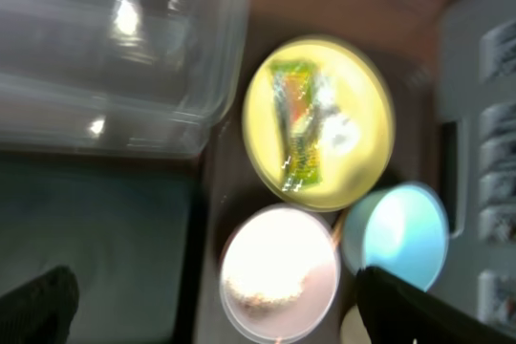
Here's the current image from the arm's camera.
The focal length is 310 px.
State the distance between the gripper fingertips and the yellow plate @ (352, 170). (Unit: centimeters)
31.8
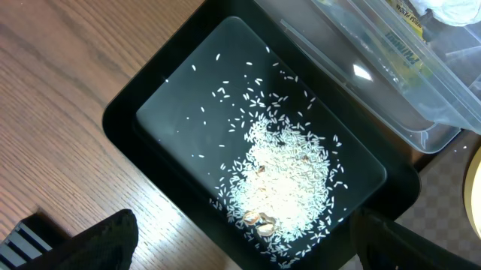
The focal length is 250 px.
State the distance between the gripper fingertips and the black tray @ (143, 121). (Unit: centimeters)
21.3
